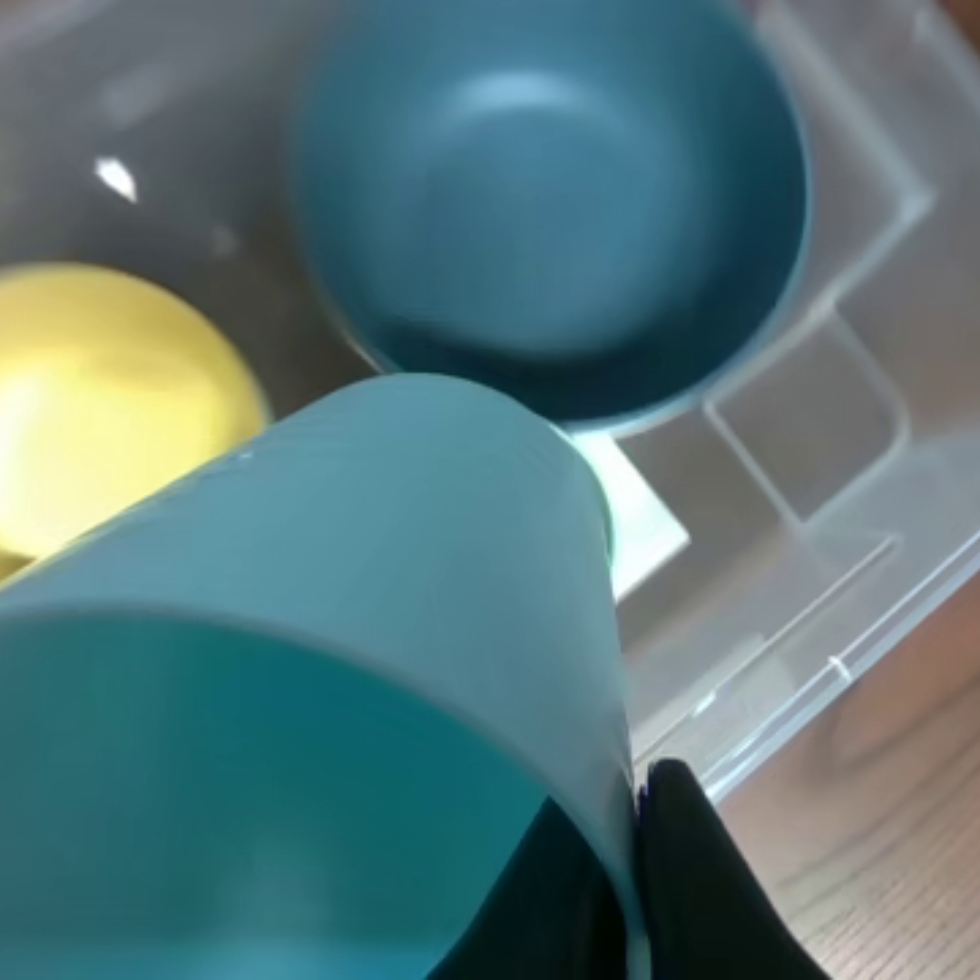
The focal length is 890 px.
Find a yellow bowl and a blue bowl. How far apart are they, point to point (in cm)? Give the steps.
Yellow bowl: at (53, 390), depth ~ 31.8 cm
Blue bowl: at (551, 153), depth ~ 33.5 cm
Difference across the image ~ 20.1 cm
Depth difference = 33.5 - 31.8 = 1.7 cm
Straight-line distance = sqrt(difference across the image**2 + depth difference**2) = sqrt(20.1**2 + 1.7**2) = 20.2 cm
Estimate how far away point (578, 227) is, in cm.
33.9
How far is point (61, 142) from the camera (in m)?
0.350
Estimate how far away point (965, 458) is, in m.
0.401
